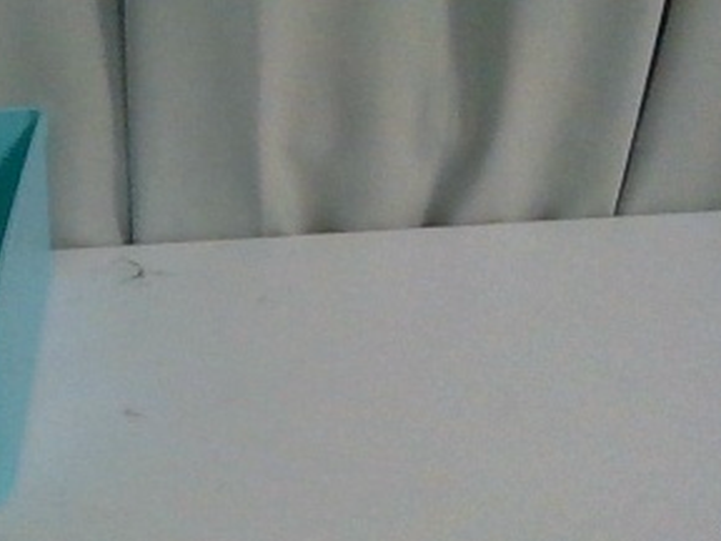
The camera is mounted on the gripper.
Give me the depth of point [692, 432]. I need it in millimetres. approximately 503 mm
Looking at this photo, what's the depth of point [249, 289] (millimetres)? approximately 598 mm
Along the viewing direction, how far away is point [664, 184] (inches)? approximately 27.1 in
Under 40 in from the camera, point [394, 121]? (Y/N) Y
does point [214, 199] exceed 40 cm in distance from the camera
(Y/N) Y
